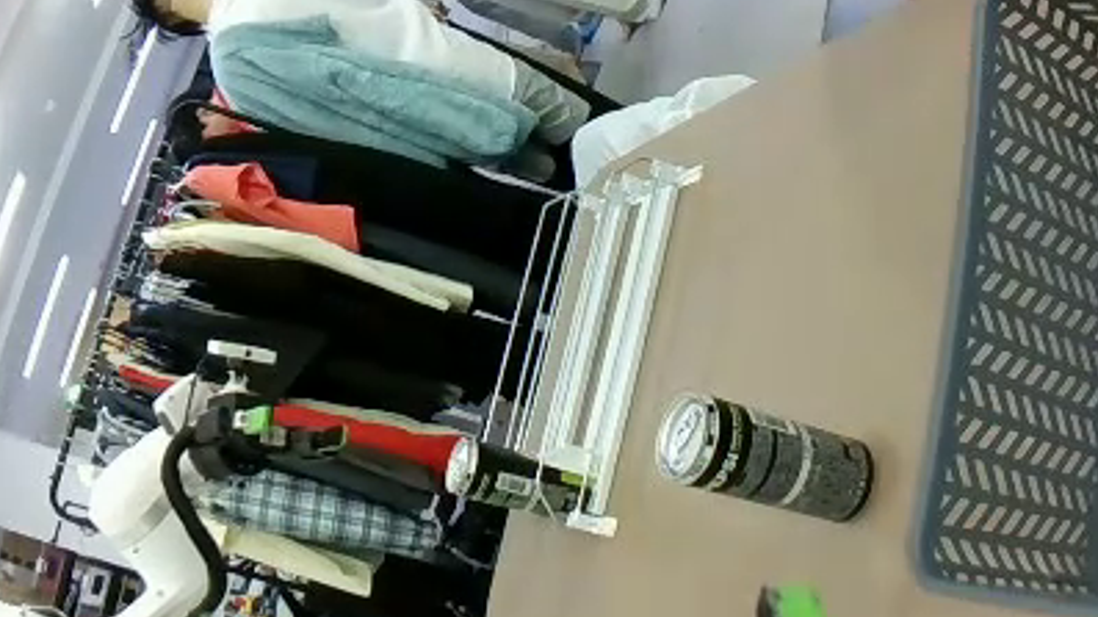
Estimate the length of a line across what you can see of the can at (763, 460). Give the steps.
Actual size ≈ 5.3 cm
Edge pixels: (754, 499), (775, 416)
Size in pixels = √((775 - 754)² + (499 - 416)²) = 86 px
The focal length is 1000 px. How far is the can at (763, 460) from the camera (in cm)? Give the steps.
Depth = focal length × actual size / size in pixels = 1000 × 5.3 / 86 = 61.6 cm
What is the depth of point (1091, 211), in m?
0.47
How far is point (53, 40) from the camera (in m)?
4.21
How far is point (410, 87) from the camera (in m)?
2.18
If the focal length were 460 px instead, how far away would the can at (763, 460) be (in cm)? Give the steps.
Depth = focal length × actual size / size in pixels = 460 × 5.3 / 86 = 28.3 cm
